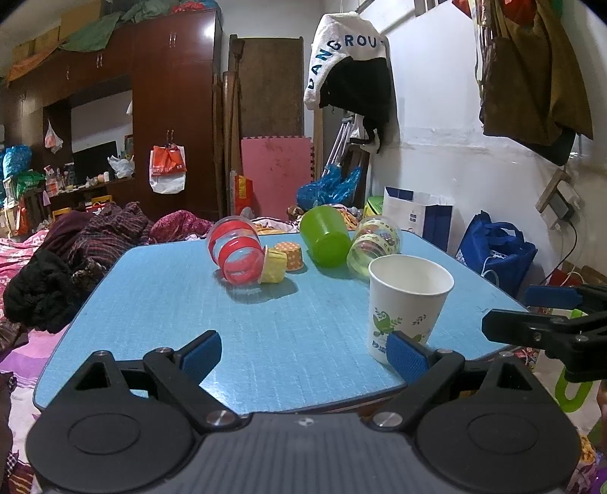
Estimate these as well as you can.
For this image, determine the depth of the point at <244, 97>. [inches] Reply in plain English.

Relative to the camera, the point at <244, 97> sits at a depth of 97.1 inches.

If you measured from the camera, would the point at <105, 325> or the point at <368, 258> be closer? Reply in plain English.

Checking the point at <105, 325> against the point at <368, 258>, the one with less depth is the point at <105, 325>.

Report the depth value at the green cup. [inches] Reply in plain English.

Along the camera's viewing axis, the green cup is 15.1 inches out.

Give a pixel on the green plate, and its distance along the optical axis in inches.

No green plate in view, so I can't say.

